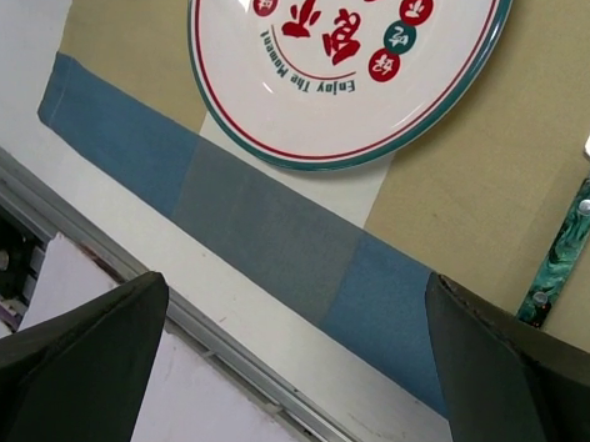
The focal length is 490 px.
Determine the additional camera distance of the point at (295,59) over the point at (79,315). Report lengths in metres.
~0.189 metres
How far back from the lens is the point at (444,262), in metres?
~0.248 metres
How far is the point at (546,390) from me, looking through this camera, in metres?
~0.072 metres
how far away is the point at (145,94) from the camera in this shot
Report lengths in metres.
~0.368 metres
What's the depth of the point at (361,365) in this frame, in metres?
~0.276 metres
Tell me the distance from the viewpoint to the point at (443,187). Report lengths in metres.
~0.249 metres
